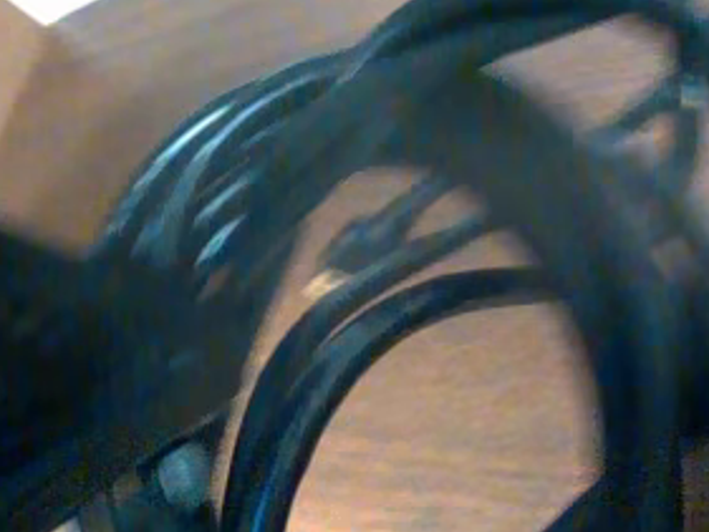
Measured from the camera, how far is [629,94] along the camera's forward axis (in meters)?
0.357

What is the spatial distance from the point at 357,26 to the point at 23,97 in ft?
1.642

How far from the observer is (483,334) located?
348mm

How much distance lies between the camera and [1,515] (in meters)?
0.105

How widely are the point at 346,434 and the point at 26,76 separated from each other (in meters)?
0.688

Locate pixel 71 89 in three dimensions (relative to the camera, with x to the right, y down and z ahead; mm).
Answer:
(-274, -171, 772)

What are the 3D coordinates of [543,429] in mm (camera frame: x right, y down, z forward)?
(69, 61, 312)

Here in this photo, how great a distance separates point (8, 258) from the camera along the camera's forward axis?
4.15 inches

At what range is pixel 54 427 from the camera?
11.2 cm

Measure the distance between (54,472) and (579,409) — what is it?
0.233 metres

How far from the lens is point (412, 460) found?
341 mm

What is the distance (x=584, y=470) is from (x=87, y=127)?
559 millimetres

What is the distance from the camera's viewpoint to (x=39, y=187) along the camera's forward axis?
722 millimetres

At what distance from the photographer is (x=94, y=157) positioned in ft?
2.202

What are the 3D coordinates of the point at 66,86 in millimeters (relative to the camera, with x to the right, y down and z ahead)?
(-284, -177, 786)

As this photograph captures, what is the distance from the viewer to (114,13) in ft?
2.559
